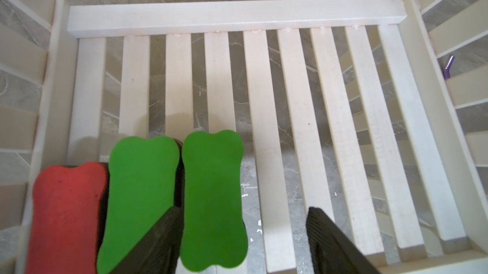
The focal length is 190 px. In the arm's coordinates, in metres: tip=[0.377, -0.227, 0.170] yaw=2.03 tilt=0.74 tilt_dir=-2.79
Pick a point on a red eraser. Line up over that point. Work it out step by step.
Red eraser: at (65, 210)
Spot straight below the gripper: (239, 212)
Error right in the image ≈ -0.092 m
Error up in the image ≈ 0.002 m
Image right, in the arm's axes = (cos(yaw), sin(yaw)) = (cos(2.03), sin(2.03)) = (-0.443, 0.896)
Image up, in the arm's axes = (-sin(yaw), cos(yaw)) = (-0.896, -0.443)
Move = error right × image right + error up × image up = -0.092 × (-0.443, 0.896) + 0.002 × (-0.896, -0.443) = (0.039, -0.083) m
Goal = tip + move = (0.377, -0.227) + (0.039, -0.083) = (0.416, -0.310) m
Length of the move = √(0.039² + (-0.083)²) = 0.092 m
Already lined up (within 0.02 m)? 0.092 ≥ 0.02, so no
